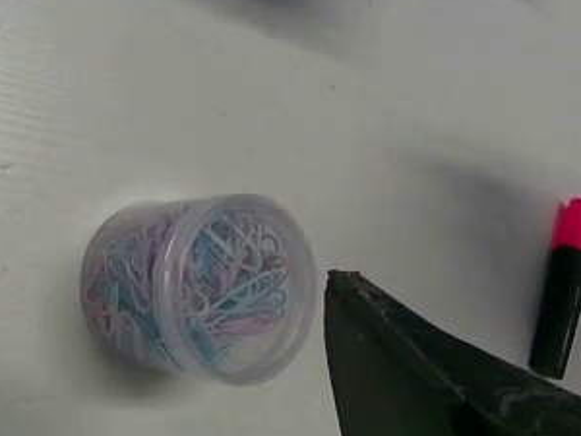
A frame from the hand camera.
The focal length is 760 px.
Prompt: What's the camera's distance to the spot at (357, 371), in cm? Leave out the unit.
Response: 12.6

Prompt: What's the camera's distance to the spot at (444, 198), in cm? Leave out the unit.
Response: 40.2

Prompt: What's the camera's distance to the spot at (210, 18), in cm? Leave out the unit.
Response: 29.7

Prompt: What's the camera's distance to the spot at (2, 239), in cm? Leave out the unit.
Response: 23.2

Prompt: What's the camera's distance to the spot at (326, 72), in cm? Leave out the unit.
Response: 34.3

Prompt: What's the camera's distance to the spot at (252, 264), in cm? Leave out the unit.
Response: 24.4

